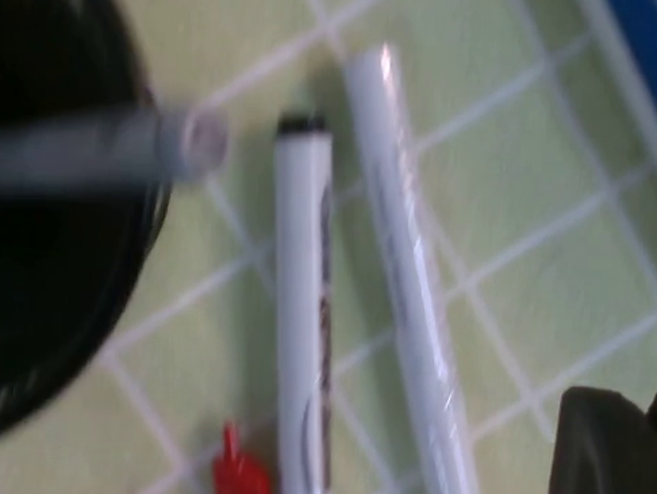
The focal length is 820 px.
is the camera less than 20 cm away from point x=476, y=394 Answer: no
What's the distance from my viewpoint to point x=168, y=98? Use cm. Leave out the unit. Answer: 22.3
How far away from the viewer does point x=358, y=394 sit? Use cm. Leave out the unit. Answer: 23.5
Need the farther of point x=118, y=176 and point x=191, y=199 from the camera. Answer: point x=191, y=199
